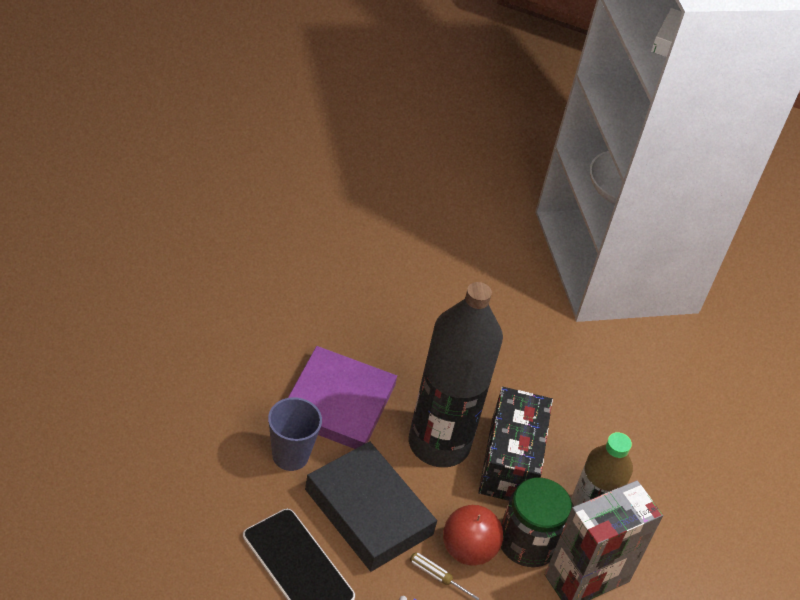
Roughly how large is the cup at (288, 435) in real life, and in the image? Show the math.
Real span: about 9.3 cm
Edges: (278, 465), (302, 399)
Span in the image = sqrt((302 - 278)^2 + (465 - 399)^2) = 70 px
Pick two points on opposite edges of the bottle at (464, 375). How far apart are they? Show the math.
Real span: about 8.5 cm
Edges: (425, 364), (489, 383)
Span in the image = sqrt((489 - 425)^2 + (383 - 364)^2) = 67 px
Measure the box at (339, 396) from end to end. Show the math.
Real span: about 12.6 cm
Edges: (299, 377), (379, 415)
Span in the image = sqrt((379 - 299)^2 + (415 - 377)^2) = 89 px
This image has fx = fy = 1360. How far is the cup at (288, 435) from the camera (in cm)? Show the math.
Distance = focal length * real span / span in the image = 1360 * 9.3 / 70 = 180.7 cm
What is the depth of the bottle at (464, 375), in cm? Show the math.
Distance = focal length * real span / span in the image = 1360 * 8.5 / 67 = 172.5 cm
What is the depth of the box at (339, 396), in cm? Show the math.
Distance = focal length * real span / span in the image = 1360 * 12.6 / 89 = 192.5 cm
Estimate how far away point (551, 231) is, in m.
2.178
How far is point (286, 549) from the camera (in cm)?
172.0
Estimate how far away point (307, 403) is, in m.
1.787
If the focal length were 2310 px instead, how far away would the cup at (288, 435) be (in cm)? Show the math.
Distance = focal length * real span / span in the image = 2310 * 9.3 / 70 = 306.9 cm
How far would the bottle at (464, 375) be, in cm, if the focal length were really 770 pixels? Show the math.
Distance = focal length * real span / span in the image = 770 * 8.5 / 67 = 97.7 cm
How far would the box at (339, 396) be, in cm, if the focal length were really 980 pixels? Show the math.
Distance = focal length * real span / span in the image = 980 * 12.6 / 89 = 138.7 cm
